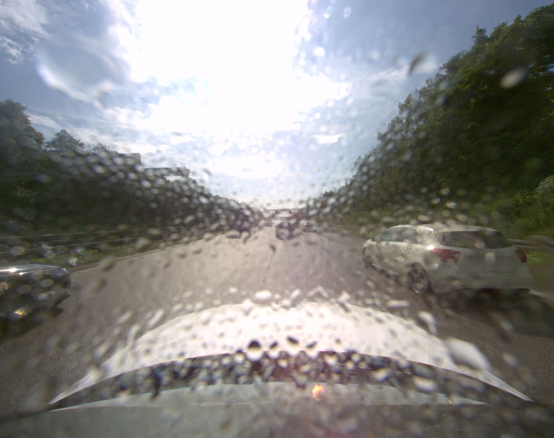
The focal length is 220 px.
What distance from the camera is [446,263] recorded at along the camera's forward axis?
3.51m

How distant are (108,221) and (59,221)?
929cm

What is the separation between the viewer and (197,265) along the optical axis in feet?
25.7

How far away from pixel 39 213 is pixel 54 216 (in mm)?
1890

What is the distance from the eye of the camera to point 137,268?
291 inches

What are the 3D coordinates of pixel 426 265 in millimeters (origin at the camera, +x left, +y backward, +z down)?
(-2781, -3940, 861)

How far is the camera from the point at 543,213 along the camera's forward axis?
10.4m

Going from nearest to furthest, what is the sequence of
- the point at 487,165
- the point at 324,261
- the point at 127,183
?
the point at 324,261
the point at 487,165
the point at 127,183

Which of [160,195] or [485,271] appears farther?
[160,195]

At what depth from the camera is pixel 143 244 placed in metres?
13.2

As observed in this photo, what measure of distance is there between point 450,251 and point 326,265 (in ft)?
12.9

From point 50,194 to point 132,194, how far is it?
15.7 m

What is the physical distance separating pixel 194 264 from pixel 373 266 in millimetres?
5971

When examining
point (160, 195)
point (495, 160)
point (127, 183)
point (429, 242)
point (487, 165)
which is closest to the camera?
point (429, 242)

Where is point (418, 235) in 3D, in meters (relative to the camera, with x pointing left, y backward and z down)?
(-3.05, -4.59, 0.36)

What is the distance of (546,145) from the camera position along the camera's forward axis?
13.2 meters

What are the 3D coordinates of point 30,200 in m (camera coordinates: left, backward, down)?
(31.48, -28.46, -2.35)

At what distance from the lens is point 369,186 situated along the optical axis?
124 feet

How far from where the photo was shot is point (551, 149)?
1262 centimetres

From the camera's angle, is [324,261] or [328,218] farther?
[328,218]

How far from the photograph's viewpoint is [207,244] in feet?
48.6

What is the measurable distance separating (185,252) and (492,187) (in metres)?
22.6

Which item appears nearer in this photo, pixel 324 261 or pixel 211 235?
pixel 324 261
